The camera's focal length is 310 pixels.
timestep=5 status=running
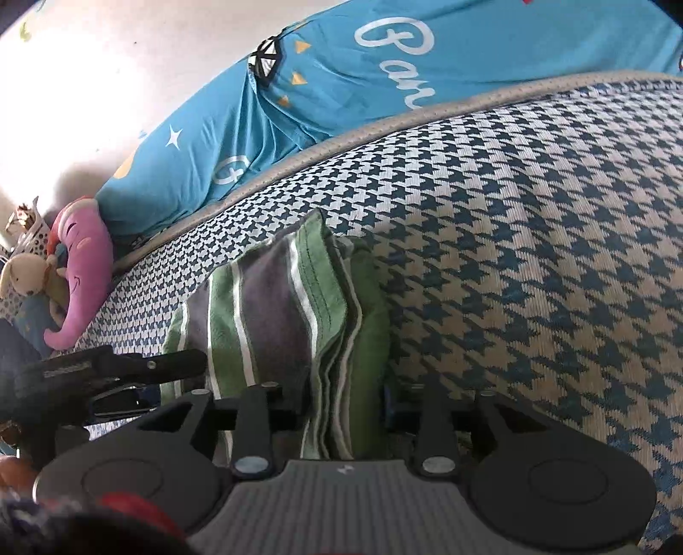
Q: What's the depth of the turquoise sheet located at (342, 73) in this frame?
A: 0.309 m
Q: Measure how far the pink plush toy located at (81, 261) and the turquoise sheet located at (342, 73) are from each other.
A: 0.576 m
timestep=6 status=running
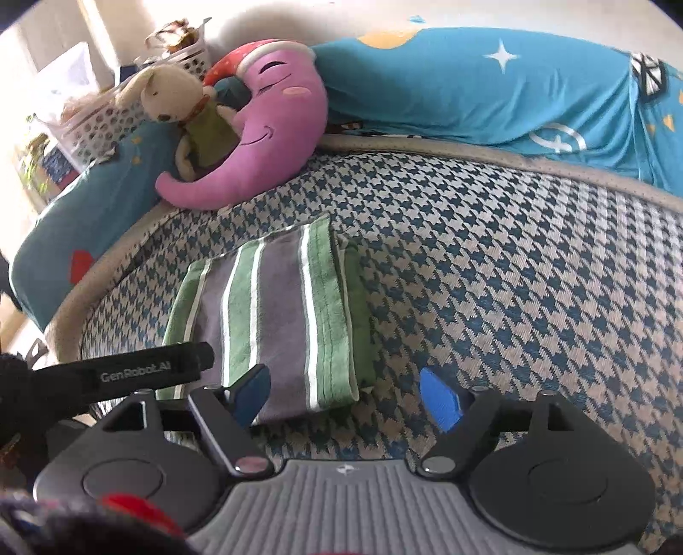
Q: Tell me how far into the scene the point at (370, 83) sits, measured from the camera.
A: 0.412 m
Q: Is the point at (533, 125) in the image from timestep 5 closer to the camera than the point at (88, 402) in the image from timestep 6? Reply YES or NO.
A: NO
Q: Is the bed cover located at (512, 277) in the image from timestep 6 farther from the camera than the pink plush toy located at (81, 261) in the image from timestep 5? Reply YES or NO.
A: NO
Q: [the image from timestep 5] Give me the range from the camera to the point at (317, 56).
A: 0.304 m
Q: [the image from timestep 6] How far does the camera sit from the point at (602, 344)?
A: 0.188 m
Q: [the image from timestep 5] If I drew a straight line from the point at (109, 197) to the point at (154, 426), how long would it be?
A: 0.718 m
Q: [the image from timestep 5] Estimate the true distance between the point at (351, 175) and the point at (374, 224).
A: 0.088 m
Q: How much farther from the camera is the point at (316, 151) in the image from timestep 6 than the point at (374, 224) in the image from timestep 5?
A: 0.235 m
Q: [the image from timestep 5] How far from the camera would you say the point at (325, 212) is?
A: 0.294 m
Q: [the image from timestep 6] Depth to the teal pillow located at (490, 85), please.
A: 0.315 m
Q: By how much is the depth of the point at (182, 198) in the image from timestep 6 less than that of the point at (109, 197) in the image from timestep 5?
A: 0.110 m
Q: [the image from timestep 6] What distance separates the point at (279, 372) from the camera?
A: 0.217 m
